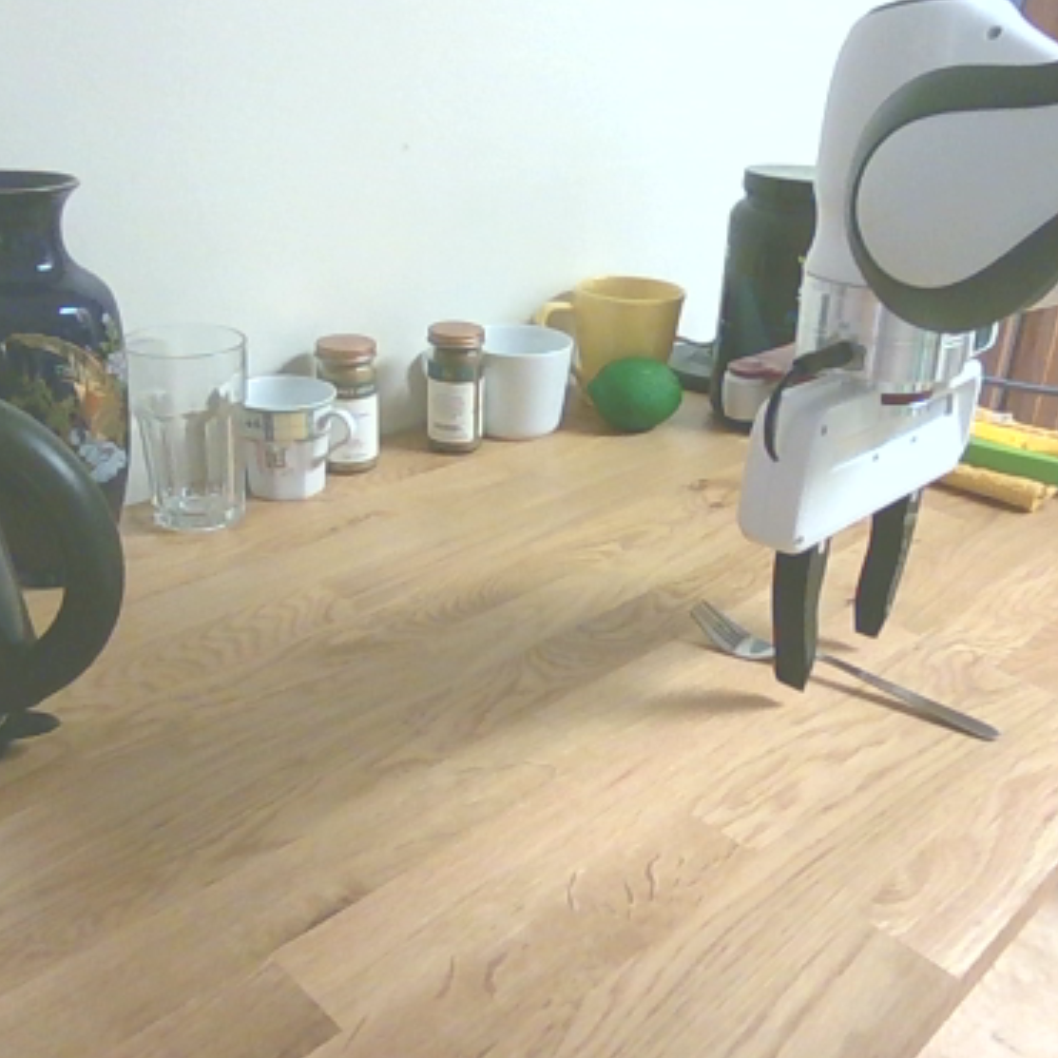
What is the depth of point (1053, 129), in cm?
38.7
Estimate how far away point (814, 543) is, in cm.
57.7
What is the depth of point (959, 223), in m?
0.409
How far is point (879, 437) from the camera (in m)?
0.588
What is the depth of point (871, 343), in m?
0.549
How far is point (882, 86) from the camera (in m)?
0.513
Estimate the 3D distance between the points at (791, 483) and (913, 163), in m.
0.166
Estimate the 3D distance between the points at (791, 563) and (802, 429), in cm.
9.3
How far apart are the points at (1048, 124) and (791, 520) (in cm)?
21.2
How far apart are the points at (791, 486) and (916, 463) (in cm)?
13.1
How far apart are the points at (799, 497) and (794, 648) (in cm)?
11.6
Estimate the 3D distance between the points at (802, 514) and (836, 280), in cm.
12.1
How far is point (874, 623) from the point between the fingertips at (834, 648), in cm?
4.0
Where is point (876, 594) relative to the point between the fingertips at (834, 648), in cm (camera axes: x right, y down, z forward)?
3.0, -3.1, 1.6
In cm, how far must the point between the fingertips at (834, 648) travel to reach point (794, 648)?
5.4
